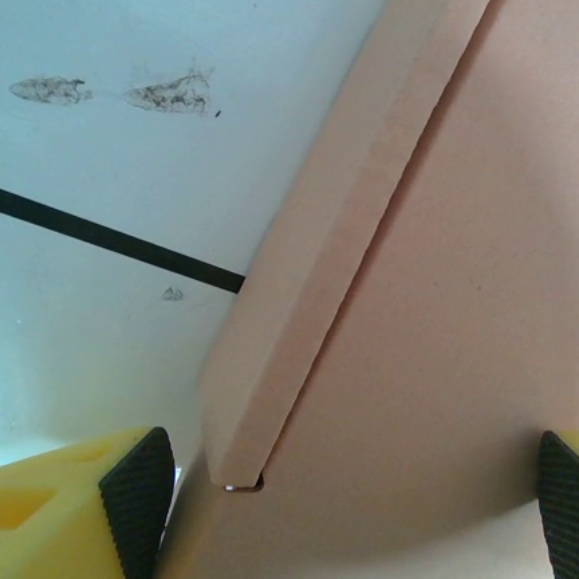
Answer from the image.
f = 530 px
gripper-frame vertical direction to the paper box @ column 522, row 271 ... up
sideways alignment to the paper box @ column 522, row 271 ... right: 27 millimetres
